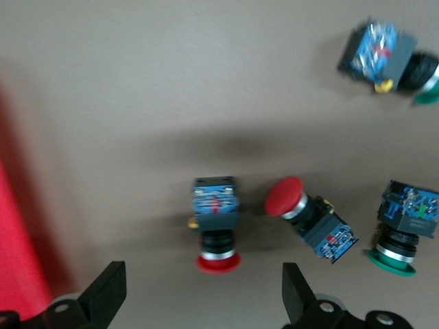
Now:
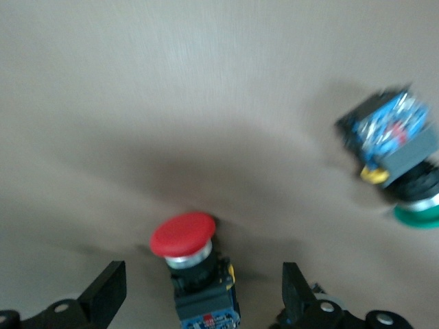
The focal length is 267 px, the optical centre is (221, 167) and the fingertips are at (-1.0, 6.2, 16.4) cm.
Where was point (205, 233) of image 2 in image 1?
[298, 188]
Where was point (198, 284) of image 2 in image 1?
[312, 219]
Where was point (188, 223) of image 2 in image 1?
[283, 187]
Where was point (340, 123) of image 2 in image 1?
[341, 68]
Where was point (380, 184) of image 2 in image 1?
[392, 89]
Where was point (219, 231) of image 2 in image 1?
[306, 182]
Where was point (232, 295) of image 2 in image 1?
[336, 215]
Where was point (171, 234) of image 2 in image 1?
[277, 199]
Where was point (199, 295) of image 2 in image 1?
[316, 226]
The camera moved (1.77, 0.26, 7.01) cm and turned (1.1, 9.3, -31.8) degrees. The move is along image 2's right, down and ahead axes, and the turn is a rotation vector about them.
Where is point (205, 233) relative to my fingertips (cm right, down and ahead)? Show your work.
Match in image 1: (298, 188)
Lens distortion: small
With the camera's turn undone = (298, 188) rotated by (-1.1, -9.3, 31.8) degrees = (232, 217)
Shift in x = 232 - 205 = 27 px
Pixels from centre = 232 - 221 = 11 px
Depth = (focal length * move right - pixels from centre * move ahead) / shift = (267 * 1.77 - 11 * 7.01) / 27 = (472.59 - 77.11) / 27 = 395.48 / 27 = 14.6 cm
Right of the camera = (x - centre x) * depth / focal length = (205 - 221) * 14.6 / 267 = -0.9 cm
Down from the camera = (y - centre y) * depth / focal length = (233 - 167) * 14.6 / 267 = 3.6 cm
From the fingertips = (right, down, depth) - fingertips = (-0.9, 3.6, 14.6) - (-1.0, 6.2, 16.4) = (0.1, -2.6, -1.8) cm
Between the fingers? no
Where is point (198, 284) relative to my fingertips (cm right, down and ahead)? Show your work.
Match in image 1: (312, 219)
Lens distortion: small
With the camera's turn undone = (312, 219) rotated by (-1.1, -9.3, 31.8) degrees = (227, 250)
Shift in y = 250 - 284 = -34 px
Pixels from centre = 250 - 167 = 83 px
Depth = (focal length * move down - pixels from centre * move ahead) / shift = (267 * 0.26 - 83 * 7.01) / (-34) = (69.42 - 581.83) / (-34) = -512.41 / (-34) = 15.1 cm
Right of the camera = (x - centre x) * depth / focal length = (198 - 221) * 15.1 / 267 = -1.3 cm
Down from the camera = (y - centre y) * depth / focal length = (284 - 167) * 15.1 / 267 = 6.6 cm
From the fingertips = (right, down, depth) - fingertips = (-1.3, 6.6, 15.1) - (-1.0, 6.2, 16.4) = (-0.3, 0.4, -1.3) cm
Between the fingers? yes
